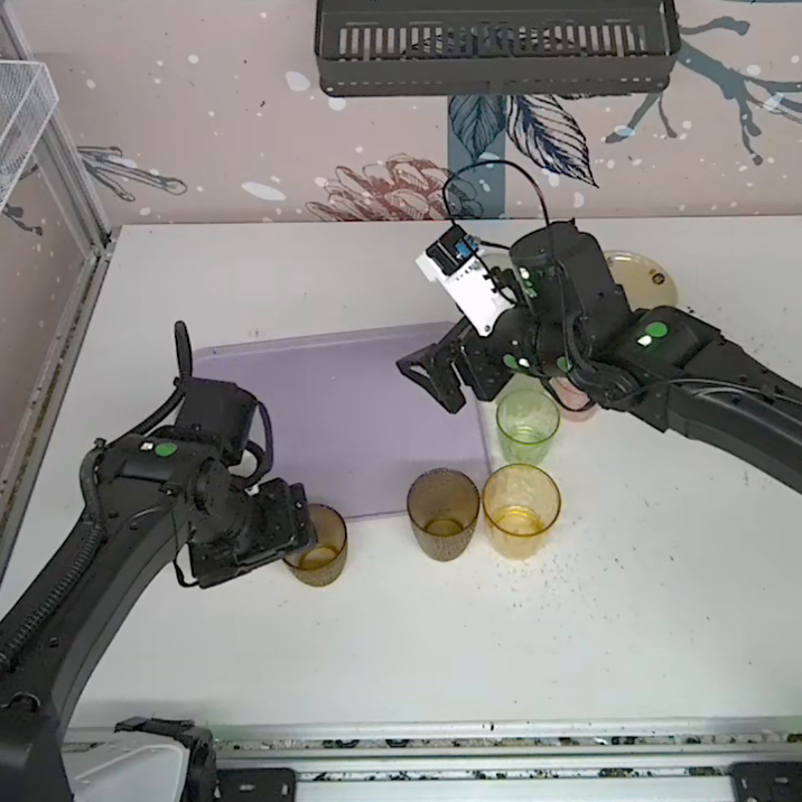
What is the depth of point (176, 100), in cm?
109.7
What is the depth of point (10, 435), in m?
1.056
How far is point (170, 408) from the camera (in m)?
0.683
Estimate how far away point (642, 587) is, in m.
0.885
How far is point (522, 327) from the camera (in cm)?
68.3
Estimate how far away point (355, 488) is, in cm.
95.5
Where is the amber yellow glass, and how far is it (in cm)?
(521, 503), 93.0 cm
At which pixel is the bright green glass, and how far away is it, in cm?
(525, 422), 98.9 cm
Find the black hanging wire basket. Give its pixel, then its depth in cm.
(493, 39), 105.9 cm
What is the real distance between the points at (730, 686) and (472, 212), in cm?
72.1
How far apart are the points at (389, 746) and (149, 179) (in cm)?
82.6
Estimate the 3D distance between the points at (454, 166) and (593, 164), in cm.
20.4
